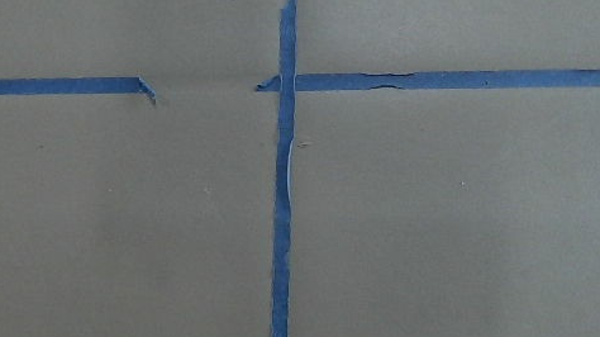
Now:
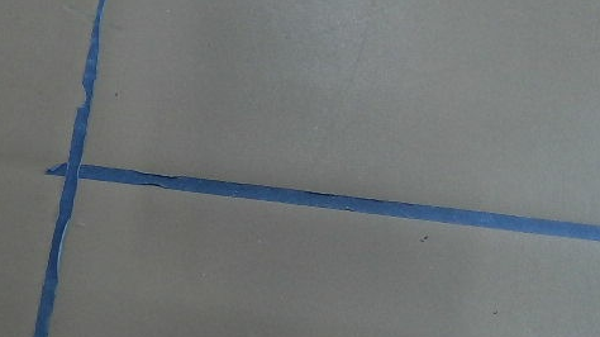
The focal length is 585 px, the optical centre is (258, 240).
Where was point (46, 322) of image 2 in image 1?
[285, 260]
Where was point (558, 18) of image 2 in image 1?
out of view
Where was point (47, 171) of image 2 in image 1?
[257, 88]
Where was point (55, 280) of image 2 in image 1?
[287, 211]
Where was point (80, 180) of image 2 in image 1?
[298, 93]
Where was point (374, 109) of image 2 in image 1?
out of view
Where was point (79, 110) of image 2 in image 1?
[283, 13]
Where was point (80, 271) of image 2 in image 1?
[315, 198]
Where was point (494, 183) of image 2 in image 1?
out of view
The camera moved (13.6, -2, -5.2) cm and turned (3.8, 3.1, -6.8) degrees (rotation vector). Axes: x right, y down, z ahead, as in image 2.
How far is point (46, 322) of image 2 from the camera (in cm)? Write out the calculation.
Match in image 1: (285, 260)
Lens distortion: small
Without the rotation = (285, 260) rotated by (-3.8, -3.1, 6.8) degrees = (249, 300)
Shift in x = 249 - 46 = 203 px
Pixels from centre = 249 - 258 = -9 px
Depth = (focal length * move right - pixels from centre * move ahead) / shift = (585 * 13.6 - (-9) * (-5.2)) / 203 = (7956 - 46.8) / 203 = 7909.2 / 203 = 39.0 cm
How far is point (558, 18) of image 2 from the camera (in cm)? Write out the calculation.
Match in image 1: out of view, so can't triangulate
Estimated depth ~ 40.4 cm
